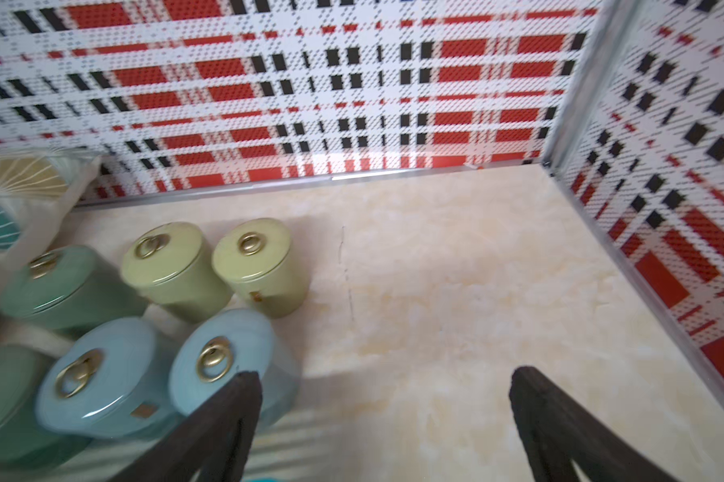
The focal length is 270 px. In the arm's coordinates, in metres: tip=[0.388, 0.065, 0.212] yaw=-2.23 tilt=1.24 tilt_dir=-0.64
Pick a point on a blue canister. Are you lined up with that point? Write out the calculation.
Blue canister: at (221, 359)
Spot straight below the gripper: (396, 469)
Gap right in the picture ≈ -0.135 m
Gap up in the picture ≈ 0.053 m
Picture right, in the arm's axes = (cos(yaw), sin(yaw)) = (cos(-2.23), sin(-2.23)) = (-0.612, -0.790)
Picture up, in the arm's axes = (-sin(yaw), cos(yaw)) = (0.790, -0.612)
Move = gap right × picture right + gap up × picture up = -0.135 × (-0.612, -0.790) + 0.053 × (0.790, -0.612) = (0.124, 0.074) m
Goal = tip + move = (0.388, 0.065) + (0.124, 0.074) = (0.512, 0.139) m
Length of the move = √(0.124² + 0.074²) = 0.144 m
Lined up (within 0.02 m)? 0.144 ≥ 0.02, so no
